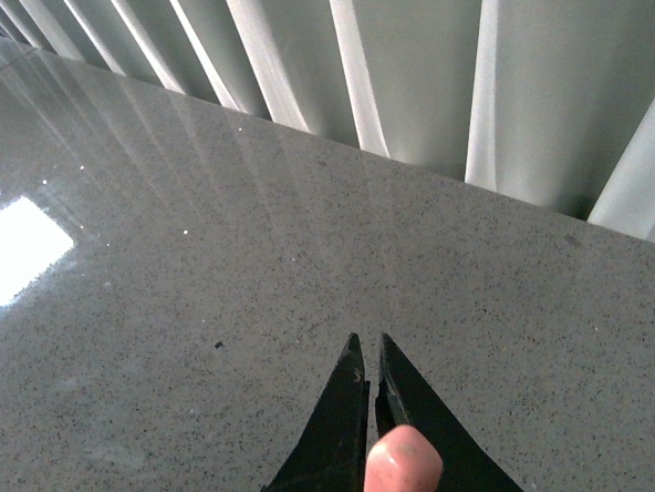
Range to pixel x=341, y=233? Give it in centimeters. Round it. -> approximately 46 centimeters
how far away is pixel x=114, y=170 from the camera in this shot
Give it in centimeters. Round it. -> approximately 63 centimeters
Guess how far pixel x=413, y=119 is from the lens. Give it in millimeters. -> approximately 456 millimeters
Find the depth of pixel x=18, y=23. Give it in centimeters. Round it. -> approximately 103 centimeters
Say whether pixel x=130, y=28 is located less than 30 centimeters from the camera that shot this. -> no
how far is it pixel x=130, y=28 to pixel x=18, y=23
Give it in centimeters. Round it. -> approximately 60 centimeters
